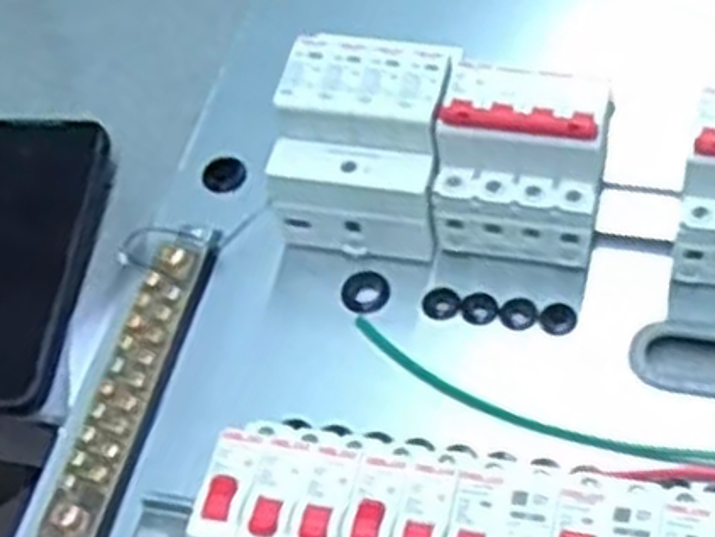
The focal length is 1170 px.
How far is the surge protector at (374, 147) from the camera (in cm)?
54.4
